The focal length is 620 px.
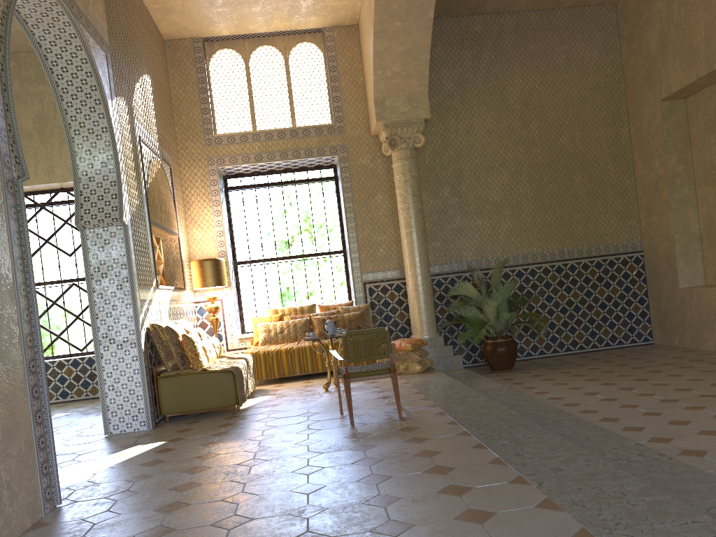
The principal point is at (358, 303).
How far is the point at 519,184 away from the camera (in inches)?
586

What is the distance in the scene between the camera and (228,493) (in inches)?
222

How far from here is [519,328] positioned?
1489cm

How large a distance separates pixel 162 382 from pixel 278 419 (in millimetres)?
2072

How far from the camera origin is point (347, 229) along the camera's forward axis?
573 inches

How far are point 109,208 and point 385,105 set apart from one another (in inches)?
266

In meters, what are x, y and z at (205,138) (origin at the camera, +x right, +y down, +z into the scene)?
(-3.51, -3.81, 14.29)

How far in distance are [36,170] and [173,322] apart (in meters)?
6.08

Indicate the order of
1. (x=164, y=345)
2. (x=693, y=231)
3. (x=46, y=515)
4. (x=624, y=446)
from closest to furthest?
(x=46, y=515)
(x=624, y=446)
(x=164, y=345)
(x=693, y=231)

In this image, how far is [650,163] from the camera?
14.4m

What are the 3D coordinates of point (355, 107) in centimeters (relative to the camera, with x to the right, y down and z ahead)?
(-6, -460, 1455)

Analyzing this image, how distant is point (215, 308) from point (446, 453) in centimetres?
841

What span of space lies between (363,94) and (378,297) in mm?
4803

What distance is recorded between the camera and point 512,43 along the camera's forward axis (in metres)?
14.8

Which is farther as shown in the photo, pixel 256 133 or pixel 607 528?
pixel 256 133

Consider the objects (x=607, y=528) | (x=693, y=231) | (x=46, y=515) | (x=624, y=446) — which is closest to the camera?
(x=607, y=528)

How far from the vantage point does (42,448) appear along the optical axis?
5.70 m

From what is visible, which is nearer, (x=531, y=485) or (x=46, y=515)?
(x=531, y=485)

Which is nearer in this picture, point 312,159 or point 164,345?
point 164,345

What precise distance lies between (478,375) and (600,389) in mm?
2475

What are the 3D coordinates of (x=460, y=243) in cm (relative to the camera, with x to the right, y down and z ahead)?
(244, -142, 1476)

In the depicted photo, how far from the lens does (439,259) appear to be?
14719 mm

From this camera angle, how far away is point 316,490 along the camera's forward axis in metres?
5.45
